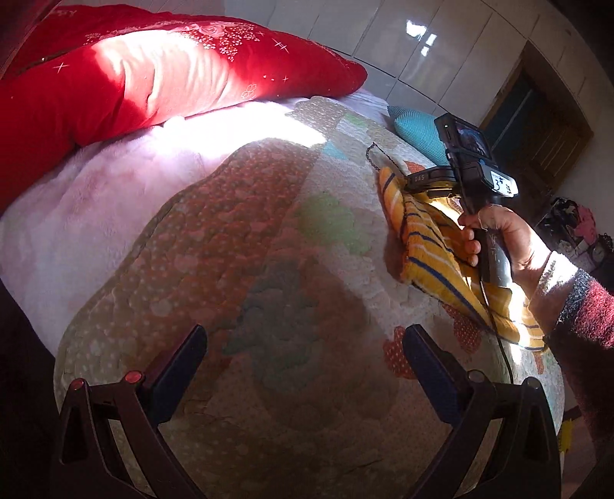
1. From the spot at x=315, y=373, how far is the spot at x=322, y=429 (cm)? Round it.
4 centimetres
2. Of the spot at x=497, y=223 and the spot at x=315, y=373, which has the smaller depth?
the spot at x=315, y=373
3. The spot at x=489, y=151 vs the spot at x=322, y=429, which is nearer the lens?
the spot at x=322, y=429
